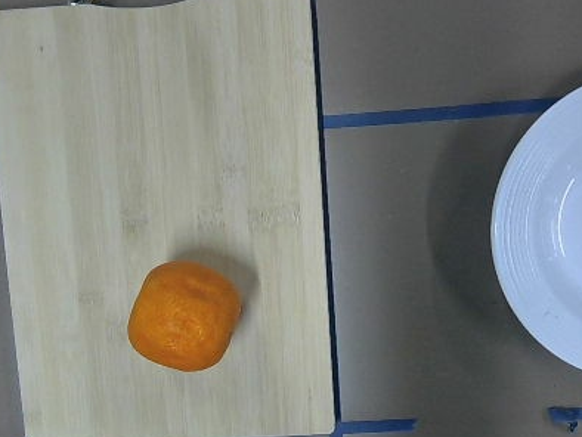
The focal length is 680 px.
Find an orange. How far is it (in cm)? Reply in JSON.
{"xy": [183, 316], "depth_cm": 45.1}
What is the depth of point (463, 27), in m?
0.498
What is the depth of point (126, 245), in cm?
51.7
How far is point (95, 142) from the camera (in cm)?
50.7
